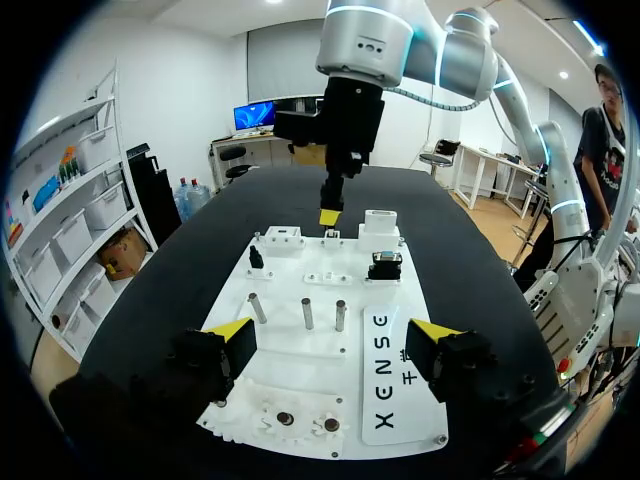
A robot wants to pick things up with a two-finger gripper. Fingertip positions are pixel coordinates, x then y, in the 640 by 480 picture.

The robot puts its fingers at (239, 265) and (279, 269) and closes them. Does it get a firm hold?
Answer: Yes

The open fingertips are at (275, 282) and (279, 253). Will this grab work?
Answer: No

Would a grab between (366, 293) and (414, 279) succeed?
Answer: No

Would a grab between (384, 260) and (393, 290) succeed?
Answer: Yes

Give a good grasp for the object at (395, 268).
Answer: [[358, 281], [404, 268]]

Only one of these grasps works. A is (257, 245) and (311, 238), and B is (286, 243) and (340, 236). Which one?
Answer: A

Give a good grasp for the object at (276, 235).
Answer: [[266, 252], [301, 229]]

